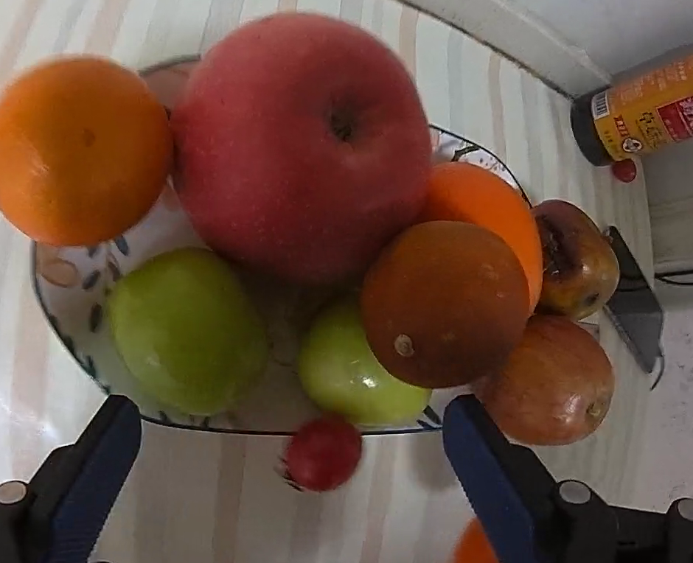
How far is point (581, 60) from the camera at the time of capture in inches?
12.29

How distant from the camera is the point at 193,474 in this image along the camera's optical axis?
0.597ft

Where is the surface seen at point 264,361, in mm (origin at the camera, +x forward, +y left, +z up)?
(157, 29, -29)

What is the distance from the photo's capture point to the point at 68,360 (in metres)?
0.161

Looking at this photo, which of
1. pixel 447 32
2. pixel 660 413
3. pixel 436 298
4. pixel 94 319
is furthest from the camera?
pixel 660 413

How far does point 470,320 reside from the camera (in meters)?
0.122

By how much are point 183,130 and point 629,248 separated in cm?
42.6

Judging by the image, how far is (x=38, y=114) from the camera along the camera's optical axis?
9.6cm

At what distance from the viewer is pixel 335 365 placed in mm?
165

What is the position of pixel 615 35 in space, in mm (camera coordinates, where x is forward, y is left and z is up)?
(279, -226, 194)

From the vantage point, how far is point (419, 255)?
0.422 ft

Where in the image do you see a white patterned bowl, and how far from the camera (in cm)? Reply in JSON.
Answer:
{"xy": [72, 283], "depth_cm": 14.7}

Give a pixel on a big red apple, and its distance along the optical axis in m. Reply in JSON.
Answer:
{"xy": [301, 143], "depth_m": 0.124}

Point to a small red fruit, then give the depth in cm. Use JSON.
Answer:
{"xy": [323, 452], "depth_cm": 15.7}

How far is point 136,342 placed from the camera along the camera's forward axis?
0.128m

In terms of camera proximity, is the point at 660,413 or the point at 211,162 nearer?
the point at 211,162

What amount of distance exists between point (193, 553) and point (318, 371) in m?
0.112

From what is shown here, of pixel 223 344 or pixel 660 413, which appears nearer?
pixel 223 344

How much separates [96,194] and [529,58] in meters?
0.345

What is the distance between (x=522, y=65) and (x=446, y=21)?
3.22 inches
